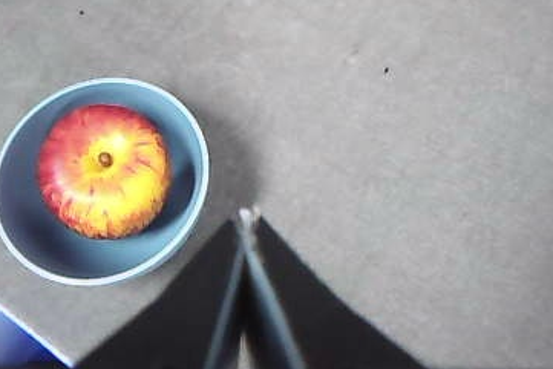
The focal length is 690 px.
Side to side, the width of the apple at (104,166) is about 7 cm.
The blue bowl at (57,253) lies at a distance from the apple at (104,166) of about 6 cm.
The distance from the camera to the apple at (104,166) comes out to 38 cm.
